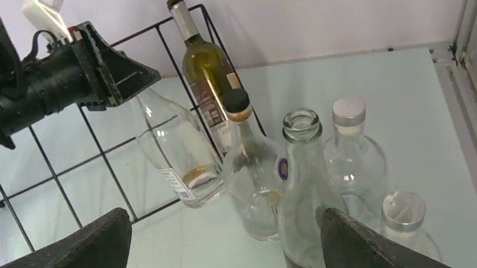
### Please identify which of the black cap at (237, 102) and the small bottle at (311, 195) is closest to the gripper fingertips. Answer in a sentence.
The small bottle is nearer.

### Please estimate how far the silver cap at (348, 108) lies ahead of the gripper tips along its pointing axis. Round it. Tell me briefly.
Around 21 centimeters forward.

### The silver cap at (348, 108) left of the gripper?
No.

